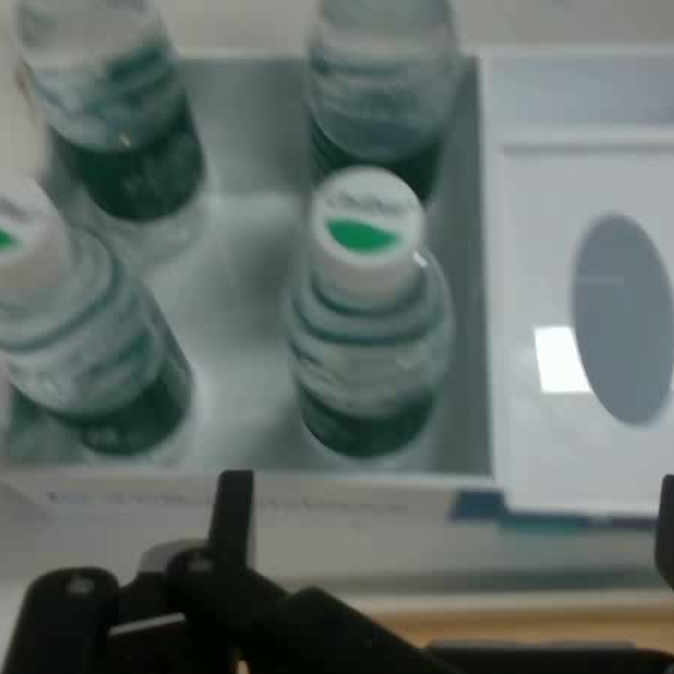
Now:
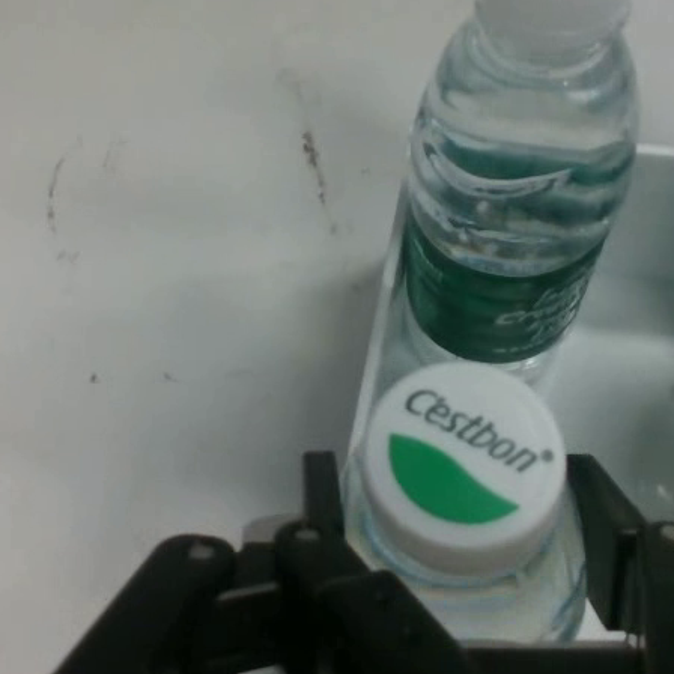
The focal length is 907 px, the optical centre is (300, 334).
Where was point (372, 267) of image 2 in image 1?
hidden
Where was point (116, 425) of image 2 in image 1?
out of view
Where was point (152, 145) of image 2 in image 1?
out of view
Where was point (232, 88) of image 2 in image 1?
out of view
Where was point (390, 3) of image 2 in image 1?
out of view
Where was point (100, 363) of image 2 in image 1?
out of view
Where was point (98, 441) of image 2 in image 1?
out of view
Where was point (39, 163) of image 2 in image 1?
out of view
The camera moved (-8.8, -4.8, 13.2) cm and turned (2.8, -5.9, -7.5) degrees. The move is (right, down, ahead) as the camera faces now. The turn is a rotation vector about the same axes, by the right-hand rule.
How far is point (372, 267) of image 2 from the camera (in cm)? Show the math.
In image 1: hidden, so can't triangulate
Depth ≈ 37.1 cm
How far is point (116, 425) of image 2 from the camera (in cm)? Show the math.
In image 1: out of view, so can't triangulate
Depth ≈ 35.2 cm
